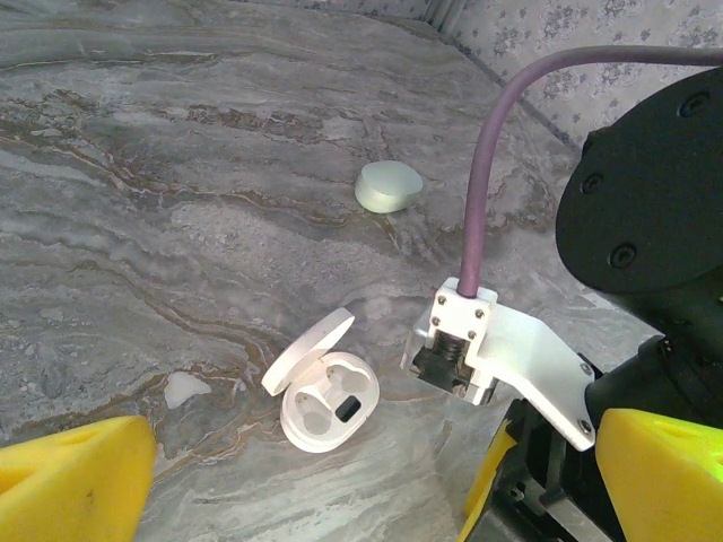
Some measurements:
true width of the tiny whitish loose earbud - 0.054m
